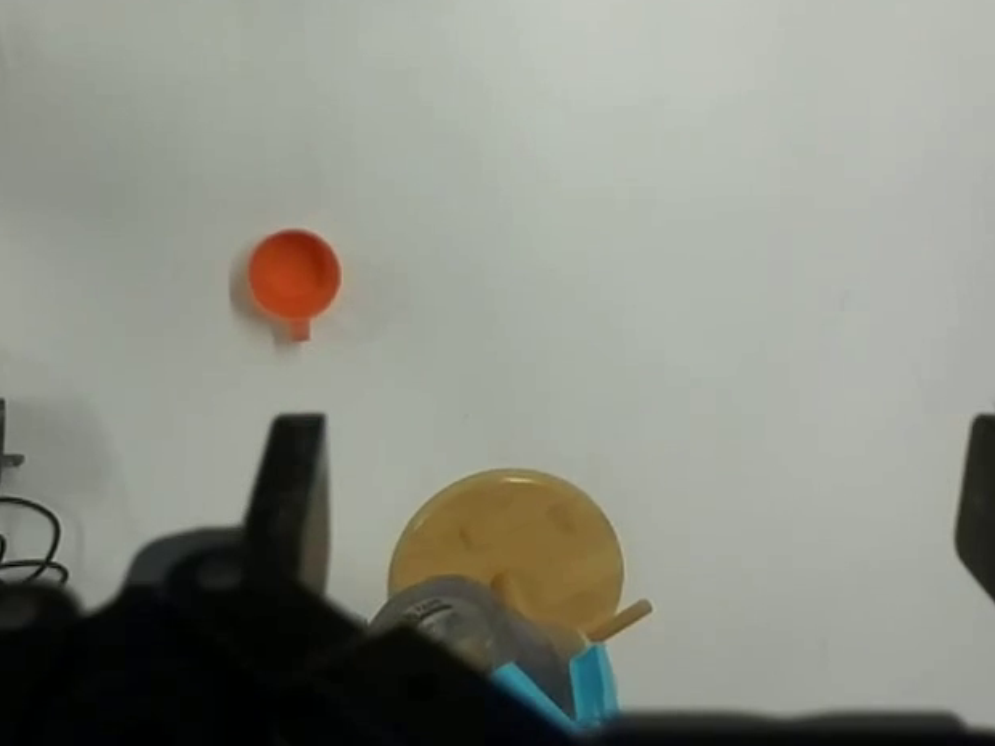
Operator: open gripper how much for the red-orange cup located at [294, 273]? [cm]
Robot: Best guess: 6.1 centimetres.
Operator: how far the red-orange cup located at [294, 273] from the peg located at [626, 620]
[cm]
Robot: roughly 34.4 centimetres
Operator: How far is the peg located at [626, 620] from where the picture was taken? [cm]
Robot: Maybe 83.5 centimetres.
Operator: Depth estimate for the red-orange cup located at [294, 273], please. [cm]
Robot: That's 75.0 centimetres.
